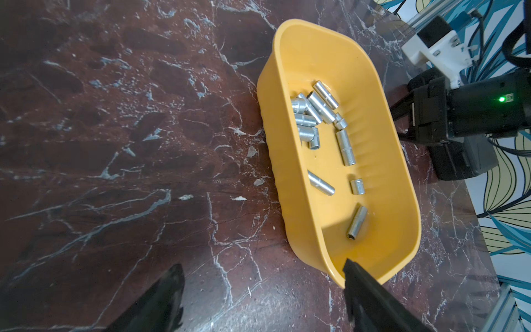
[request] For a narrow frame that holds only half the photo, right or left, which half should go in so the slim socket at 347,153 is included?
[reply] right
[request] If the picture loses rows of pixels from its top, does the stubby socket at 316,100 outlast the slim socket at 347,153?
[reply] no
